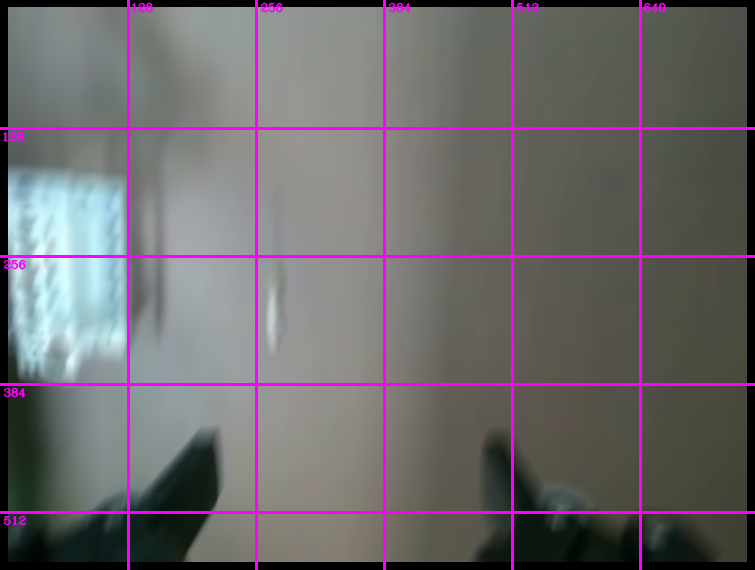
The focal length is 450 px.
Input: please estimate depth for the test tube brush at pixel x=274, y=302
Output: 57.8 cm
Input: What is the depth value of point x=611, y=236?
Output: 52.5 cm
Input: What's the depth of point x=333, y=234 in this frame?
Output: 55.6 cm
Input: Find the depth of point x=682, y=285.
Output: 52.6 cm
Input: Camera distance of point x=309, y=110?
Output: 53.4 cm
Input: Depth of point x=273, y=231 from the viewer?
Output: 56.4 cm
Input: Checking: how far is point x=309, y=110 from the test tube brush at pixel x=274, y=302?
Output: 24.1 cm
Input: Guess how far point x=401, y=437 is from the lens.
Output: 59.3 cm
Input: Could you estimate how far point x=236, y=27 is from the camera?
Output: 52.7 cm
